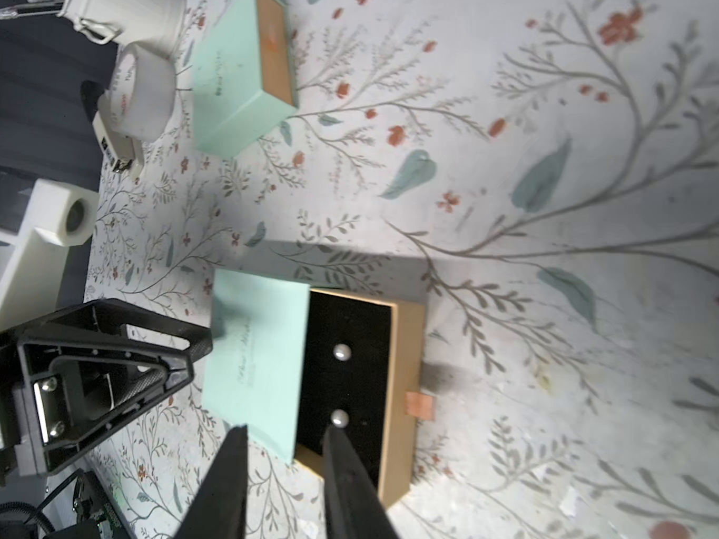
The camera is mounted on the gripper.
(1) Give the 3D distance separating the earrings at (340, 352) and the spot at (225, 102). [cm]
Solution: 19.2 cm.
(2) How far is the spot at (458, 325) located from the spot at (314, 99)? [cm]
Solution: 16.9 cm.
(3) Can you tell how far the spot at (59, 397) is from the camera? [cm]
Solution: 15.3 cm.
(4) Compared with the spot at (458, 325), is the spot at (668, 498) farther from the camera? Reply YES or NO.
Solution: NO.
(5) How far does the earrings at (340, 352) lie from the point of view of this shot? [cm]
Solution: 19.1 cm.
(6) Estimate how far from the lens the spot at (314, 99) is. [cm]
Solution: 24.6 cm.
